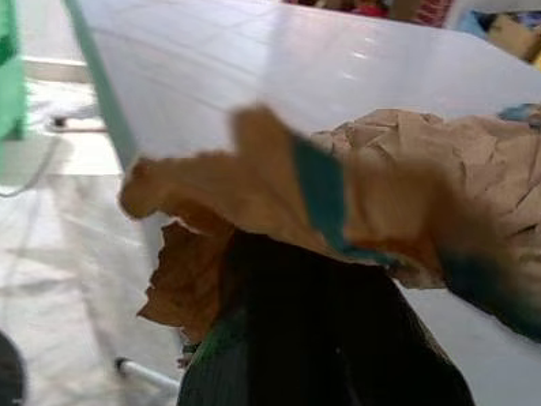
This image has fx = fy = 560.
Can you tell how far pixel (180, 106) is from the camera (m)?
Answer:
0.427
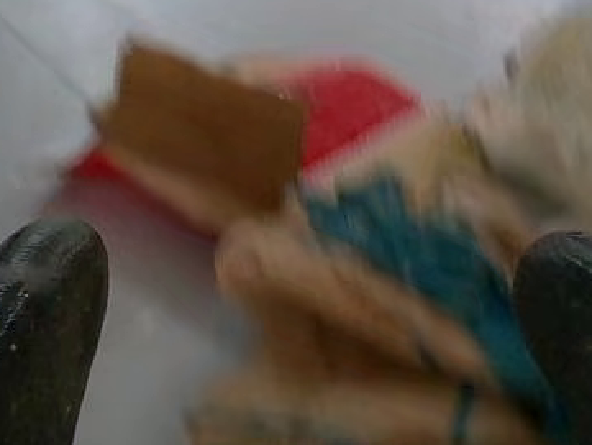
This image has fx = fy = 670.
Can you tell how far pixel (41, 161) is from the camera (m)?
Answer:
0.284
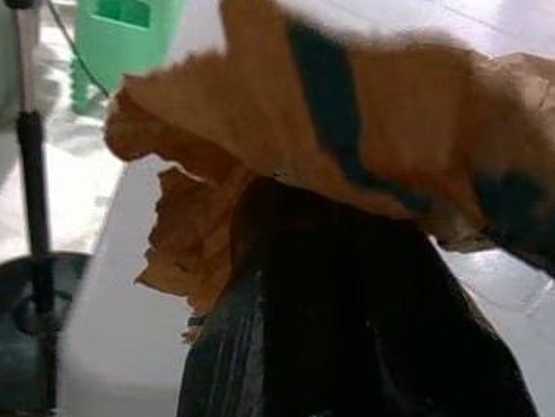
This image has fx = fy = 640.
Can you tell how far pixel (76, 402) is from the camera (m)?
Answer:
0.209
